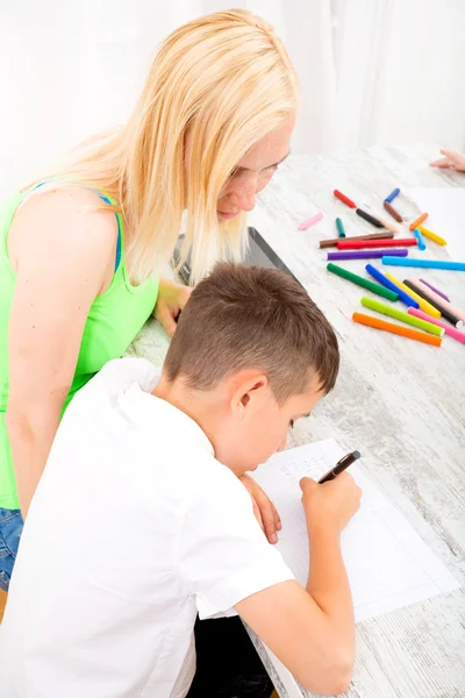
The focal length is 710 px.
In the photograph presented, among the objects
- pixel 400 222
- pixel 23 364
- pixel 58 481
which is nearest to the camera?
pixel 58 481

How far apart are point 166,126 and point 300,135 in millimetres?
1639

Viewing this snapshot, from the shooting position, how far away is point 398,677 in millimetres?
704

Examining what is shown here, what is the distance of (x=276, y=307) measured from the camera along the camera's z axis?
32.4 inches

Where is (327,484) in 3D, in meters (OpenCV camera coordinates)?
(0.12, 0.17, 0.88)

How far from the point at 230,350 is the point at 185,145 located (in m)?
0.31

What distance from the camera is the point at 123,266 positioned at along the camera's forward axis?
1.03 meters

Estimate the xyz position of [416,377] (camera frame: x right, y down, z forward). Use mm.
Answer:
(282, 44, 1092)

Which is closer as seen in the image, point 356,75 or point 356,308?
point 356,308

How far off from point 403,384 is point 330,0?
5.37ft

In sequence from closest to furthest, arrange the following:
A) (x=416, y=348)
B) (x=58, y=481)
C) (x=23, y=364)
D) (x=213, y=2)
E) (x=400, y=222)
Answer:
1. (x=58, y=481)
2. (x=23, y=364)
3. (x=416, y=348)
4. (x=400, y=222)
5. (x=213, y=2)

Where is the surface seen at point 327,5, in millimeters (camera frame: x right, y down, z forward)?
(286, -1036, 2154)

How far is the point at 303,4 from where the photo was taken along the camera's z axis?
85.1 inches

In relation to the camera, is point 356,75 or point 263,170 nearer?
point 263,170

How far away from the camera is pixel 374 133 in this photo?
8.46 feet

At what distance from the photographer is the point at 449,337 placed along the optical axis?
3.85 feet

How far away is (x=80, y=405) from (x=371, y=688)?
1.39ft

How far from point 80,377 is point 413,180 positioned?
882 millimetres

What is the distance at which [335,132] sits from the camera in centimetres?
246

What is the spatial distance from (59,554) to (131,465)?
128 millimetres

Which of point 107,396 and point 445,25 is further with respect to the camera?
point 445,25

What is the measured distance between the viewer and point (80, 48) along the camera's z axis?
6.55ft

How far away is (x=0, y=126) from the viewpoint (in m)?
2.05
